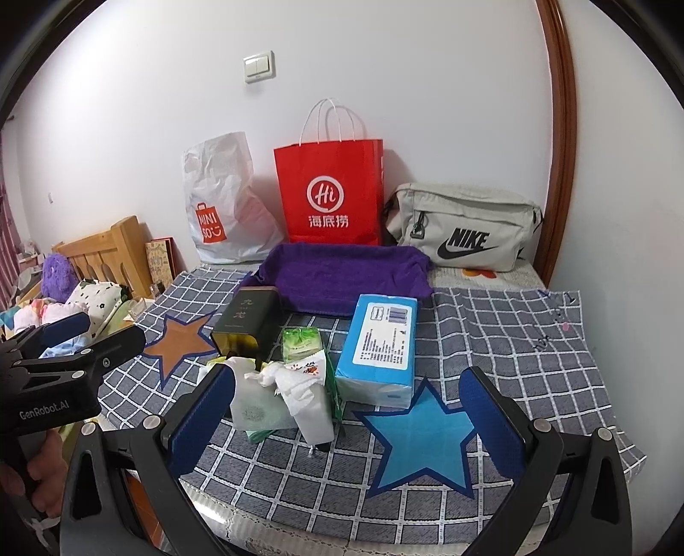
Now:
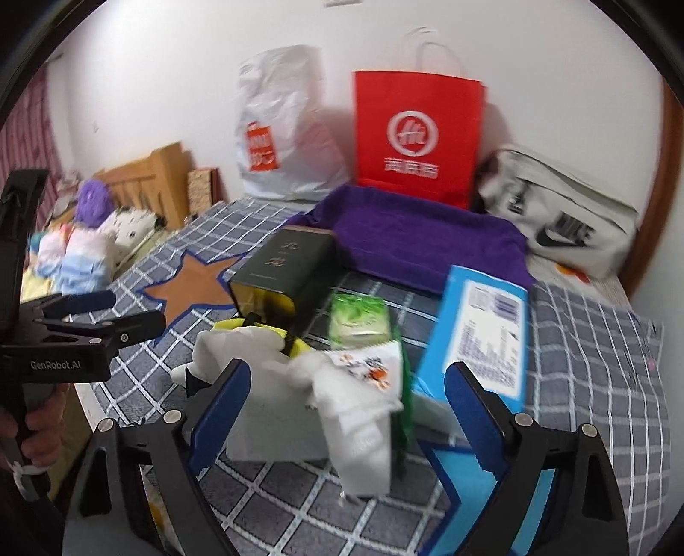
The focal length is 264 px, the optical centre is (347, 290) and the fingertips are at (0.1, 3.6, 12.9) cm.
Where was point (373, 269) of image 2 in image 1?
[309, 308]
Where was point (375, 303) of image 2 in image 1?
[311, 331]
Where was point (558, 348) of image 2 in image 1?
[456, 335]
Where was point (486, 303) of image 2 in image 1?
[382, 315]
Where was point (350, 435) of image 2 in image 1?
[296, 397]
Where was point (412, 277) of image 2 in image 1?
[338, 308]
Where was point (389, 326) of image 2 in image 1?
[321, 344]
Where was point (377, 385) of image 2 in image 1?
[311, 374]
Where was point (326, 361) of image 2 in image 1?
[281, 366]
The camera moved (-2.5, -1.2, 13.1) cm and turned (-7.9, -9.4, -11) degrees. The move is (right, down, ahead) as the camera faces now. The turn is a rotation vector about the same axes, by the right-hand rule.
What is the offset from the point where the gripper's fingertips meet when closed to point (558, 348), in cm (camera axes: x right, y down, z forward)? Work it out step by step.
Match in image 1: (456, 335)
Lens distortion: too large to triangulate
Depth by eye ~ 22.7 cm
Right of the camera ~ 24.3 cm
Down from the camera ~ 6.7 cm
From the fingertips = (right, down, depth) - fingertips = (24.3, 6.7, 22.7) - (0.1, 3.6, 12.9) = (24.2, 3.1, 9.8) cm
Would the fingertips close on that exact spot? no
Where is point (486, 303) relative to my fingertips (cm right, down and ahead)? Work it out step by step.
Match in image 1: (382, 315)
Lens distortion: too large to triangulate
Depth by eye ~ 21.9 cm
Right of the camera ~ 12.8 cm
Down from the camera ~ 1.1 cm
From the fingertips = (right, down, depth) - fingertips = (12.8, 1.1, 21.9) - (0.1, 3.6, 12.9) = (12.7, -2.5, 9.0) cm
Would the fingertips close on that exact spot? no
